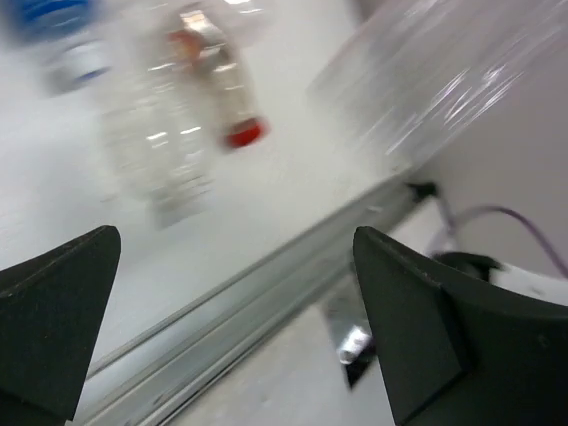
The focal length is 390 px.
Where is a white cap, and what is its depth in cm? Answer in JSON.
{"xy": [82, 63], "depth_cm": 32.8}
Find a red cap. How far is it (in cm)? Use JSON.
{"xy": [246, 131], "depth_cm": 40.4}
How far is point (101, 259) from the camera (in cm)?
13.3
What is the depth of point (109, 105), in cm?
33.8
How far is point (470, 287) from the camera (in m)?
0.09
